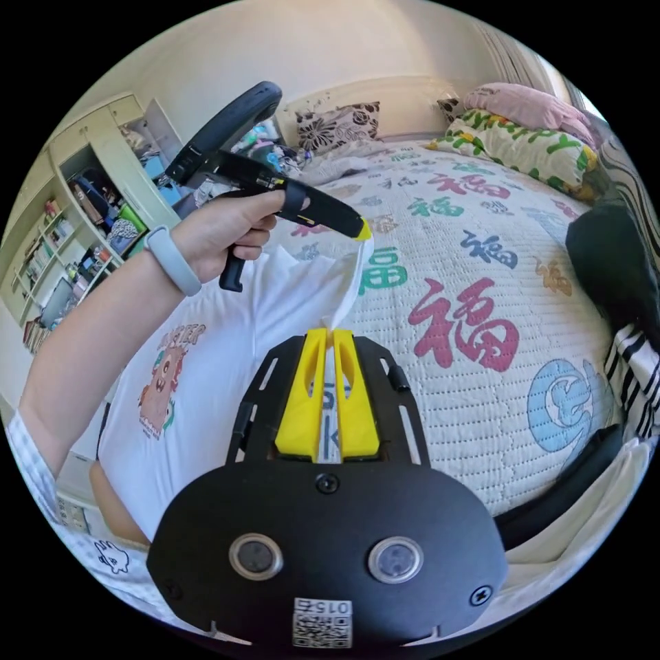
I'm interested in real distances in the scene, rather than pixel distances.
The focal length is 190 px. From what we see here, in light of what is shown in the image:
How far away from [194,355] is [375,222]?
0.395 m

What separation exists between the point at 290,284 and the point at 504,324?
0.287m

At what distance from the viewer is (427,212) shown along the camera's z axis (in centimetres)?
28.4

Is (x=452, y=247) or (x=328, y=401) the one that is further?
(x=452, y=247)

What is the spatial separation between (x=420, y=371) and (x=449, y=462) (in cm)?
8.1

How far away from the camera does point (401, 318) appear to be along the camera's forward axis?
0.636ft

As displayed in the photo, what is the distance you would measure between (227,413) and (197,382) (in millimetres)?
90

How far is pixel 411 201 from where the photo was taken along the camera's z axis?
1.067ft

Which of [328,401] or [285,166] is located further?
[285,166]

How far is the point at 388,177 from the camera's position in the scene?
46.4 cm

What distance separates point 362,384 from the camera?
8.1 centimetres

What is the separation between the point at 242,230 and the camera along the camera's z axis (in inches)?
5.33

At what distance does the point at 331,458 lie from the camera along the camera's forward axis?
0.146m

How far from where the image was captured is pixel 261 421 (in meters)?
0.066

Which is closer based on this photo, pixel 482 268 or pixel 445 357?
pixel 445 357

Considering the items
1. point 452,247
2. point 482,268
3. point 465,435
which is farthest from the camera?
point 452,247

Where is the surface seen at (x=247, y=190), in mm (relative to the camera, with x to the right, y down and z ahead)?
(-73, -127, 133)

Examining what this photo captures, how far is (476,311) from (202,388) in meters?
0.356

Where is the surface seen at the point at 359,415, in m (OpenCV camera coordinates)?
(0.011, 0.030, 0.068)

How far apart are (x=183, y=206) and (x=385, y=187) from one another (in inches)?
104.87

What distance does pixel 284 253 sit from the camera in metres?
0.357

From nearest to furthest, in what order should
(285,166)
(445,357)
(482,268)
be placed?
(445,357)
(482,268)
(285,166)

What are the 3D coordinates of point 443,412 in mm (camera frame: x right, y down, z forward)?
(92, 63, 135)
